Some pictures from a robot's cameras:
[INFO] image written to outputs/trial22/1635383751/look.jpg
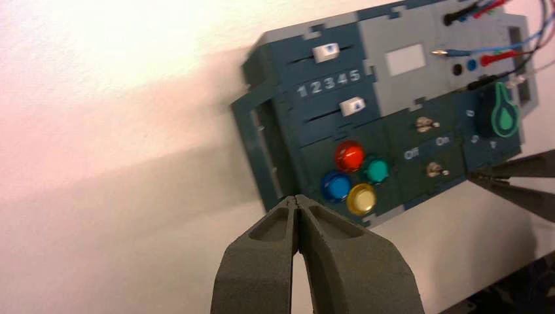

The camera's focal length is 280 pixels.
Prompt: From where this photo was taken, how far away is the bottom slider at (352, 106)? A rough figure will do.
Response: about 27 cm

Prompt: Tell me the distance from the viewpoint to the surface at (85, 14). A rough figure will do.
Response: about 28 cm

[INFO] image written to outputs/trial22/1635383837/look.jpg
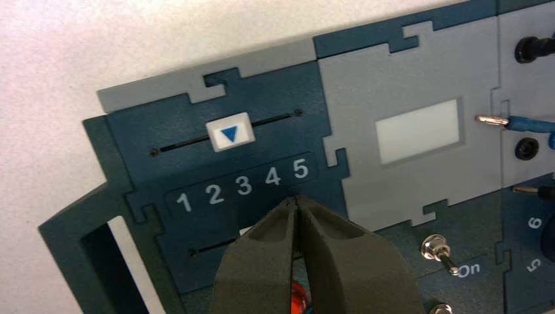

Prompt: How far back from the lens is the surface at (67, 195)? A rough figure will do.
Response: about 14 cm

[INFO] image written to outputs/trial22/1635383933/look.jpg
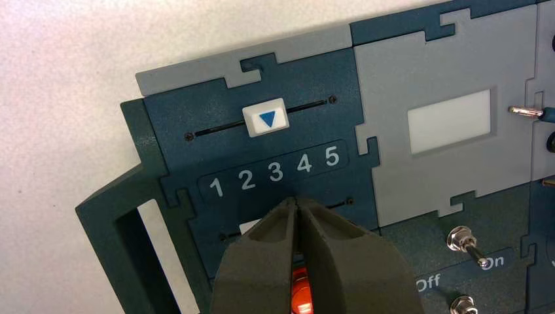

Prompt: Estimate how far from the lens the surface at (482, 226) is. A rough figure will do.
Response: about 17 cm

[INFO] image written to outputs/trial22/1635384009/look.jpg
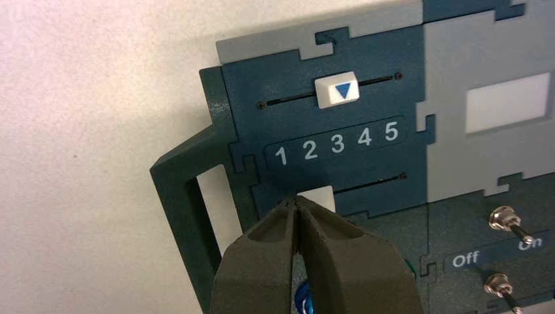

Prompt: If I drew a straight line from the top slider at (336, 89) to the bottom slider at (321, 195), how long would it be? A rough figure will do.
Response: about 6 cm

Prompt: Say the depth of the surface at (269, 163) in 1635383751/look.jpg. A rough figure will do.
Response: about 26 cm

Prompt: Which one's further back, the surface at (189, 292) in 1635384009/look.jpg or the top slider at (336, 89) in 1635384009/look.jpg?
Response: the surface at (189, 292) in 1635384009/look.jpg

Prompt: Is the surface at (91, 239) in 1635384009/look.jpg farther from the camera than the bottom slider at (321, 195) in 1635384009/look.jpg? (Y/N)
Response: Y

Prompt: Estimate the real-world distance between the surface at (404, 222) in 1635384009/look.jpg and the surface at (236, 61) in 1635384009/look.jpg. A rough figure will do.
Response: about 13 cm

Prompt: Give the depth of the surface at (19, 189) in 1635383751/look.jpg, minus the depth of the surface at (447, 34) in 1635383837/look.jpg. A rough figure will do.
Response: 13 cm

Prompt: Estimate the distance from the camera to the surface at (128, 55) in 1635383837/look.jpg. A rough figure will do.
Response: about 13 cm

